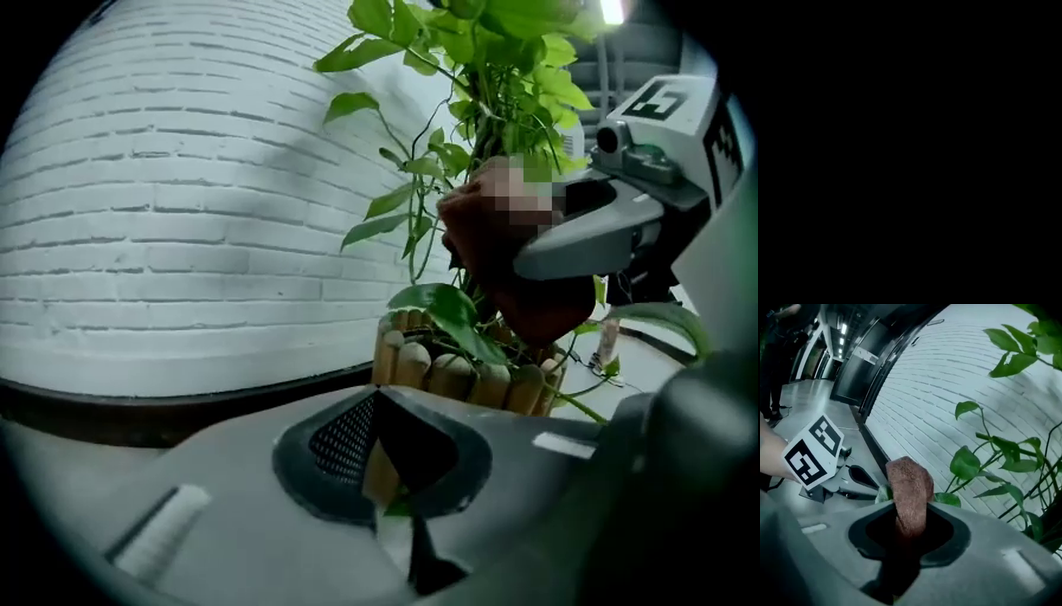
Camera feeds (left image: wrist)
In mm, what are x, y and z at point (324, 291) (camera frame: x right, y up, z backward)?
(-153, 23, -488)

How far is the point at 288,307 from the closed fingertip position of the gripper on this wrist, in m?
0.402

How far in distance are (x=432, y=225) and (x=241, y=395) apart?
0.574 metres

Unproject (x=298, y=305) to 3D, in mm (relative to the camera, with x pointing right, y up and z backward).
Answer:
(-212, -13, -447)

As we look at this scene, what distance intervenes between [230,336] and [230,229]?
248mm

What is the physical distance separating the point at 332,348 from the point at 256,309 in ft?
0.808

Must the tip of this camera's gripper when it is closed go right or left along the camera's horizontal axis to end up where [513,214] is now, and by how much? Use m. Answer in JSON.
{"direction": "right", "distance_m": 0.056}

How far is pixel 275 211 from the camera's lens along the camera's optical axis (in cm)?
36.5

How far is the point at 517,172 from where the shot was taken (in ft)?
0.211

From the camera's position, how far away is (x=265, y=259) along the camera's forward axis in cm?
37.6

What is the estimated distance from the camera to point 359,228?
29.7 centimetres

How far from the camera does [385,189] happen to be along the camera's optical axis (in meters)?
0.544

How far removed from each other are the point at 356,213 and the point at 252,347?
46.4 cm

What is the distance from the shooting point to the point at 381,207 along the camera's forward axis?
45.7 cm

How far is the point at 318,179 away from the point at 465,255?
18.74 inches

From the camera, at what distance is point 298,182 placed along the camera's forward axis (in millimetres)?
381

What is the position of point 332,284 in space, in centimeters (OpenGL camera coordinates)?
(-13.5, 4.3, -49.7)

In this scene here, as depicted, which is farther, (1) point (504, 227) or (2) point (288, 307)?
(2) point (288, 307)

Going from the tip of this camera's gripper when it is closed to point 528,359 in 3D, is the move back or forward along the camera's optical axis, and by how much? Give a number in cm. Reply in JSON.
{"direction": "forward", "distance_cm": 20.5}

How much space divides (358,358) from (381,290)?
0.247 metres

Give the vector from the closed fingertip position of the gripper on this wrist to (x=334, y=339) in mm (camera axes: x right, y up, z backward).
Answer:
(-146, -67, -419)

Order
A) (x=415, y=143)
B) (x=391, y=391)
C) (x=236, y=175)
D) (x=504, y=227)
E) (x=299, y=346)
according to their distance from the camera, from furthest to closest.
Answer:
(x=415, y=143)
(x=299, y=346)
(x=236, y=175)
(x=391, y=391)
(x=504, y=227)

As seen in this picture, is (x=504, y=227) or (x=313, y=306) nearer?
(x=504, y=227)

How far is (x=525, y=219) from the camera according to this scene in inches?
2.82

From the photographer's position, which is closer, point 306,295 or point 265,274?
point 265,274

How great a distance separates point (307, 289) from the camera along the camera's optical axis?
17.86 inches

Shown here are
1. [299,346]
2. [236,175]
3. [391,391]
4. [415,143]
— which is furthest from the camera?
[415,143]
